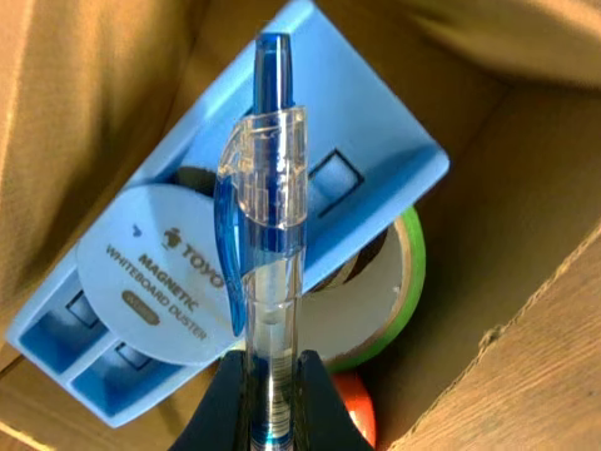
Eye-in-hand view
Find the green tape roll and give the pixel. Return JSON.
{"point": [411, 271]}
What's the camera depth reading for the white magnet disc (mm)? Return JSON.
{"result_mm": 106}
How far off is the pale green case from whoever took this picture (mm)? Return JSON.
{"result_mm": null}
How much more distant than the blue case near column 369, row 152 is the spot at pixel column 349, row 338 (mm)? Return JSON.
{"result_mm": 40}
